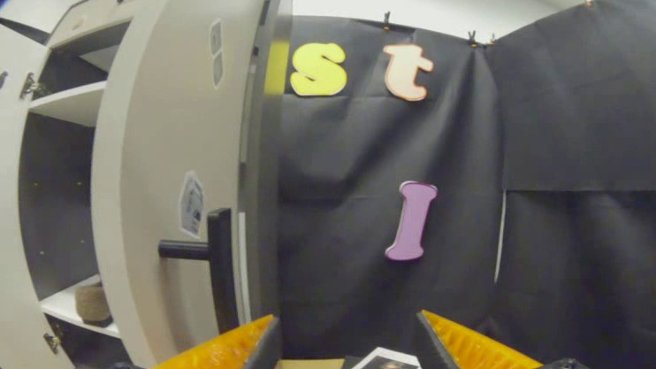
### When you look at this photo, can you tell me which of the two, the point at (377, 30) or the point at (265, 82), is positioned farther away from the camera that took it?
The point at (377, 30).

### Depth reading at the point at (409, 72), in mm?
About 943 millimetres.

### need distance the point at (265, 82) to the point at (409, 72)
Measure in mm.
About 787 millimetres.

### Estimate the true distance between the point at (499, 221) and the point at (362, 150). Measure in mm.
About 592 millimetres.

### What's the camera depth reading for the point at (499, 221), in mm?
About 906 millimetres.

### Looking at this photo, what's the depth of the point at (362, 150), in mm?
About 927 millimetres.

